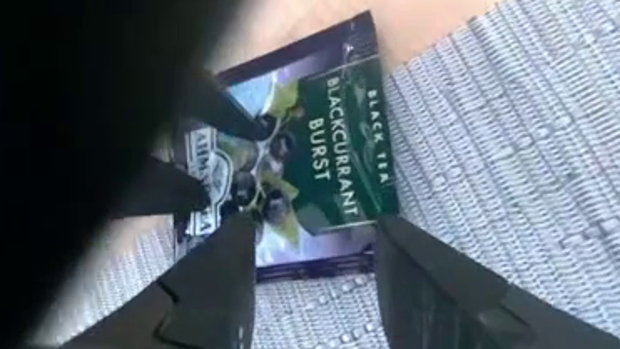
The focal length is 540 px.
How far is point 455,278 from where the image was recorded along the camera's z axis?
78 millimetres

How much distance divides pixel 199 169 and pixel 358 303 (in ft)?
0.210

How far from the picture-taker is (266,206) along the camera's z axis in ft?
0.499

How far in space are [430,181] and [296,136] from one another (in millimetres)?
40

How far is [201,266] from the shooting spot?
0.077 metres

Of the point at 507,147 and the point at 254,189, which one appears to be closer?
the point at 507,147

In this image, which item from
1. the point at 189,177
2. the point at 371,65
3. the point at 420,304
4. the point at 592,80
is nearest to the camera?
the point at 420,304

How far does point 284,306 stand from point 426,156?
5.6 cm

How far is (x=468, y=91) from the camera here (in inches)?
4.98

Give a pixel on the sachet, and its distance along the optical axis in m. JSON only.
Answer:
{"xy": [296, 164], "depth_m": 0.149}

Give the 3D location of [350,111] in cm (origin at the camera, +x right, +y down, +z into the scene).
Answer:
(1.0, -1.7, 14.2)

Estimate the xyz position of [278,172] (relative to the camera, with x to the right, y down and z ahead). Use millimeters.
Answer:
(-9, -1, 151)

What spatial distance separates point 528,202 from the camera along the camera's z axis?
0.119 m

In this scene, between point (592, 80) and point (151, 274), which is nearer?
point (592, 80)

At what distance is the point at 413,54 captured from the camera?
0.135 meters

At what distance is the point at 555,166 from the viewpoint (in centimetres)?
11.6

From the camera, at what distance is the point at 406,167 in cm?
13.3
